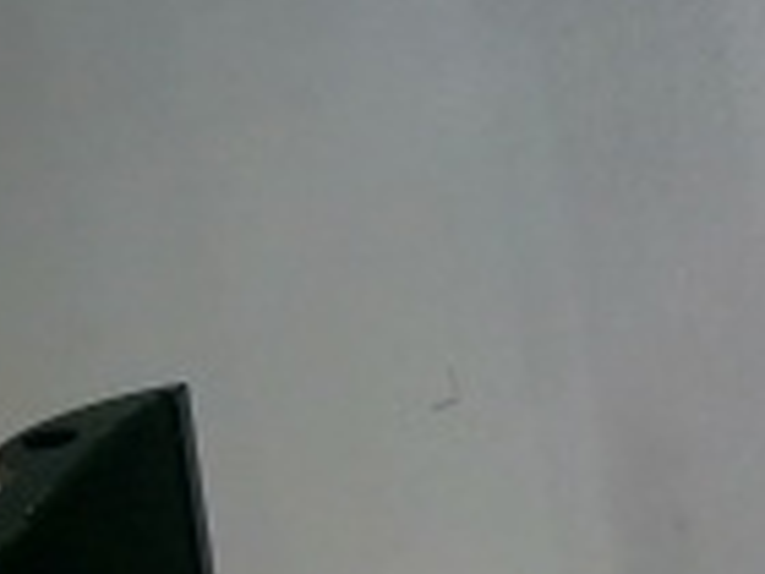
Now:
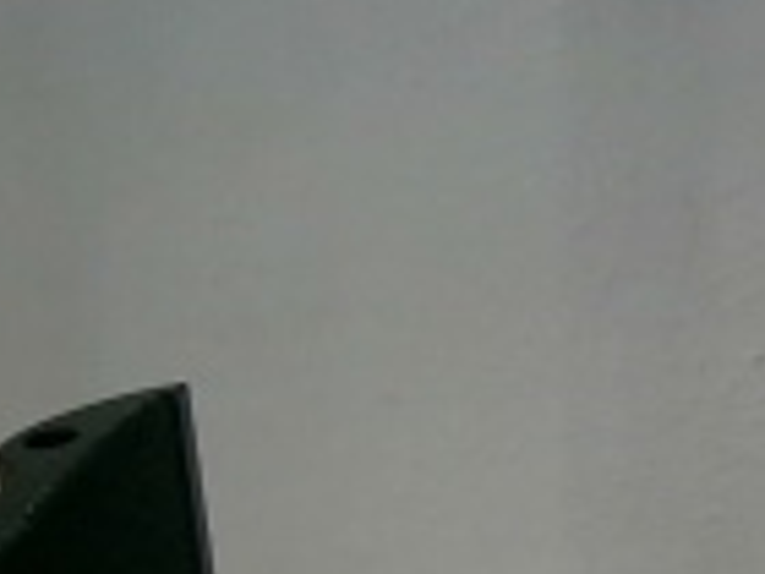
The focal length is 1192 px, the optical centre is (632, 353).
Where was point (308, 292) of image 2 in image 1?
out of view
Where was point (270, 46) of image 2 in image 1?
out of view
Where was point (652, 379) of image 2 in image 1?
out of view
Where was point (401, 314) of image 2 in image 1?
out of view
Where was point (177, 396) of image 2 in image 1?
on the gripper
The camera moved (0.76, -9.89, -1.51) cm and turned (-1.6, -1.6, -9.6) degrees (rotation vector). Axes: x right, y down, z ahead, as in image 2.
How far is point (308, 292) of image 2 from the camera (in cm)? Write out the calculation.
Match in image 1: out of view, so can't triangulate
Depth ≈ 22.4 cm
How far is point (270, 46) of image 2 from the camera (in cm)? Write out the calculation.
Match in image 1: out of view, so can't triangulate
Depth ≈ 21.5 cm
